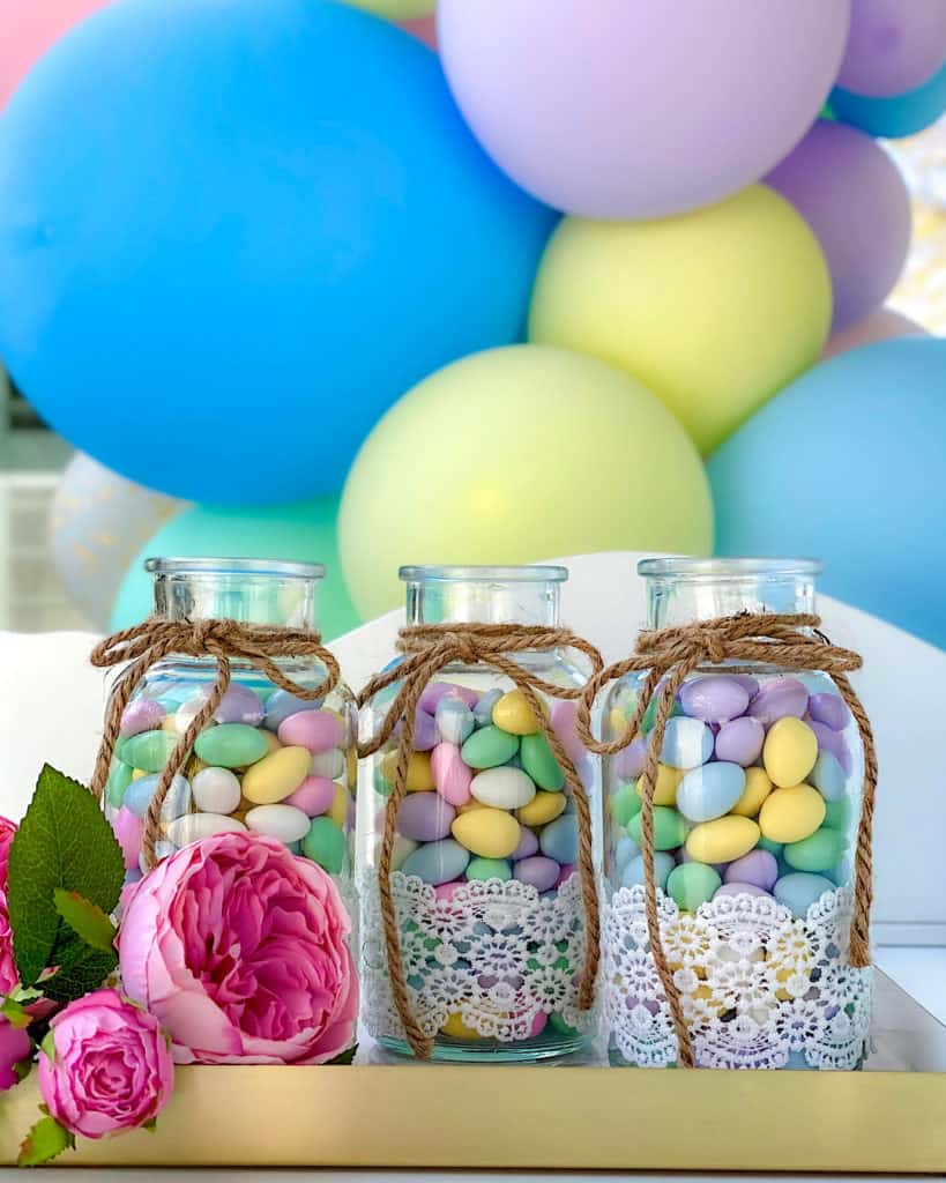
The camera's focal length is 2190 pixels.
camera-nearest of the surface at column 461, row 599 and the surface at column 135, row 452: surface at column 461, row 599
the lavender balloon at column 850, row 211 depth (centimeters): 154
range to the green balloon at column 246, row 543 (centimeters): 155
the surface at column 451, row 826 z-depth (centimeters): 93
